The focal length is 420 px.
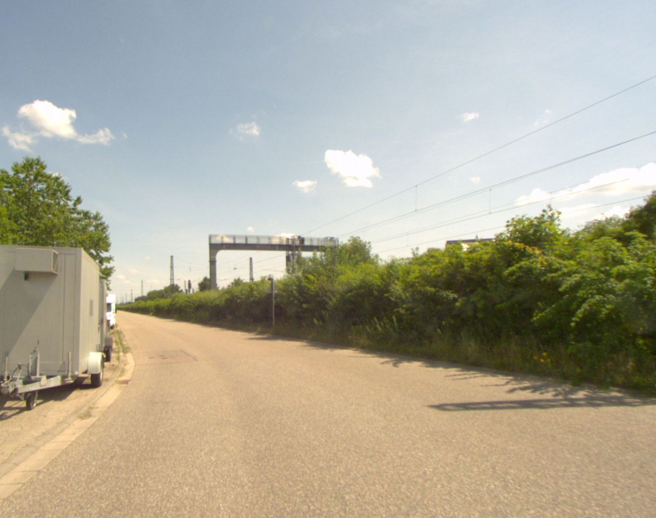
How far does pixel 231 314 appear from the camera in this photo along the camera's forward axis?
1170 inches

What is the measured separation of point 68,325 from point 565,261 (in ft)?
32.2

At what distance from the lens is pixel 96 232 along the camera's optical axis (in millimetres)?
25920

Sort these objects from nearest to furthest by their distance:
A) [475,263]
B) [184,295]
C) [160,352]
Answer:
[475,263] → [160,352] → [184,295]

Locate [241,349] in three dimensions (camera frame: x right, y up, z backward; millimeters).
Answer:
(-3276, -3337, -15201)

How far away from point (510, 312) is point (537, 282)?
822 millimetres

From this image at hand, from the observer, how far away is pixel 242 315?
27.4m

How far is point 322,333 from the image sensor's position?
16.6 meters

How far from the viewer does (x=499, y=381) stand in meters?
9.12

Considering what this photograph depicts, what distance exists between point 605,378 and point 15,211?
24714 mm

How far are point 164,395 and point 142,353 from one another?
8.14 metres

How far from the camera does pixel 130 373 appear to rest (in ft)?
33.0

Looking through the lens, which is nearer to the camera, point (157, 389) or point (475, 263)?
point (157, 389)

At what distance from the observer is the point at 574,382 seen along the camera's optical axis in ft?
26.7

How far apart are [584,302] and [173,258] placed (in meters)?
73.6

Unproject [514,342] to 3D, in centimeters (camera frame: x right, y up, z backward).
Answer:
(386, -187, -1017)

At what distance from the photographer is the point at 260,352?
47.2ft

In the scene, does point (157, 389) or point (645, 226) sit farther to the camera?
point (645, 226)

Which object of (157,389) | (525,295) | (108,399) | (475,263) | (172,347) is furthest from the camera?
(172,347)

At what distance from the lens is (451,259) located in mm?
11846

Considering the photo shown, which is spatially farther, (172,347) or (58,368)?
(172,347)

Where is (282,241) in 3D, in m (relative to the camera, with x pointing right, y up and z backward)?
(-5.77, 2.13, -50.89)

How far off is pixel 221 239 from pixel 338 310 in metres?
33.0
